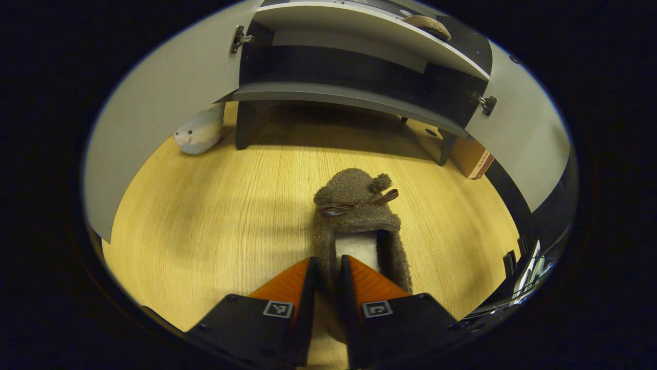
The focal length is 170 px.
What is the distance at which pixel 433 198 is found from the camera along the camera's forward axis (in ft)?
0.934

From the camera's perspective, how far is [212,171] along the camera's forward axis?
0.796 ft

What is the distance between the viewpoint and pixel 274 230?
19.8cm

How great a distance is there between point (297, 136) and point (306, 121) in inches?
3.67

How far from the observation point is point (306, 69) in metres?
0.328

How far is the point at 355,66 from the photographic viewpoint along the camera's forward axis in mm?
336

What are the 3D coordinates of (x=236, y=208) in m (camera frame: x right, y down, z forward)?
(-0.132, 0.035, 0.207)

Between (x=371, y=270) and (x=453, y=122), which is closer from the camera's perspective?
(x=371, y=270)

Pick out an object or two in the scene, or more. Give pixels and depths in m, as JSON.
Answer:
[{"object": "pale wood floor", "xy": [215, 205], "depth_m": 0.202}, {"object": "fuzzy brown slipper", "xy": [359, 221], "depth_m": 0.136}]

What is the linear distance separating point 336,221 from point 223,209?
0.563 feet

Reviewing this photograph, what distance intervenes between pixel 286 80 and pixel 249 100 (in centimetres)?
8.4

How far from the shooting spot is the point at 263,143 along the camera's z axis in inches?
12.39

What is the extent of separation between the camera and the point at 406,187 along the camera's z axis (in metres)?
0.291

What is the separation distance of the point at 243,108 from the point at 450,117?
47.7cm

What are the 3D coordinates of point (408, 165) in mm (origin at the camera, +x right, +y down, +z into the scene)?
(184, -56, 342)

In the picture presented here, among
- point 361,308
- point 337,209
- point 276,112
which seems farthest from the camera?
point 276,112

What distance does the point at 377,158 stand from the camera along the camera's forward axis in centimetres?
33.7

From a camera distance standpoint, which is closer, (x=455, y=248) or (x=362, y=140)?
(x=455, y=248)
